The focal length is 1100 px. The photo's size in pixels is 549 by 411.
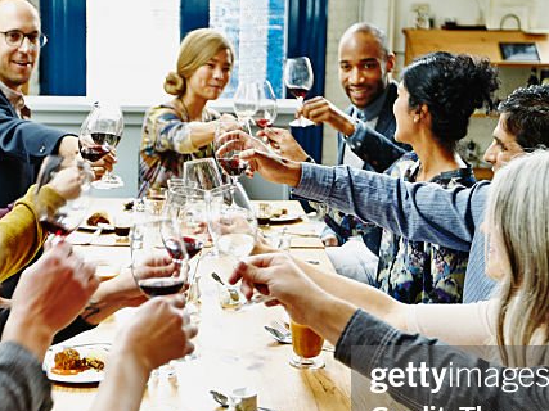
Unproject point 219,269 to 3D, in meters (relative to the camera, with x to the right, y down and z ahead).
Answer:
(-0.11, 0.13, 2.25)

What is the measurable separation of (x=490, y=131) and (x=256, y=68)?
1673 millimetres

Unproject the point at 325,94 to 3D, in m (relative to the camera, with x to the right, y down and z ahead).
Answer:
(0.35, -0.75, 7.51)

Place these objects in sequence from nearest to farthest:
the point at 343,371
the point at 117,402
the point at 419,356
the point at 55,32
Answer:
1. the point at 117,402
2. the point at 419,356
3. the point at 343,371
4. the point at 55,32

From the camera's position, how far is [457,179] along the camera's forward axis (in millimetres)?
3331

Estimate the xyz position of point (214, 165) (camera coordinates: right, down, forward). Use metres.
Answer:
(-0.15, -0.10, 2.74)

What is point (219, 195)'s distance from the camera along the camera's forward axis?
7.55 feet

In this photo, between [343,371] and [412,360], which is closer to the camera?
[412,360]

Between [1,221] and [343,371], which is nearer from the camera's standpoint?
[1,221]

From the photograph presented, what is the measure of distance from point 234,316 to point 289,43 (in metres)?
4.68

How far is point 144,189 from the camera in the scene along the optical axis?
159 inches

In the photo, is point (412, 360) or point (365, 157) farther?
point (365, 157)

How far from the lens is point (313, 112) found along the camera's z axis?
13.3ft

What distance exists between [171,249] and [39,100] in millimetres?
4316

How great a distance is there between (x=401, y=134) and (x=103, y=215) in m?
1.24

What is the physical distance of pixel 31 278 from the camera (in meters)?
1.44

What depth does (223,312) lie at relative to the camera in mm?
2898

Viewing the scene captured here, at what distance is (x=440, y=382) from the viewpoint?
1.84m

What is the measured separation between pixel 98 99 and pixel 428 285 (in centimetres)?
365

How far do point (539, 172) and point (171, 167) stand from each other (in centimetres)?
261

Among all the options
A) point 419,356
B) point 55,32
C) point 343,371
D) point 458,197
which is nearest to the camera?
point 419,356

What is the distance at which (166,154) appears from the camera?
4594mm

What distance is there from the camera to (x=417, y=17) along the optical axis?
24.5ft
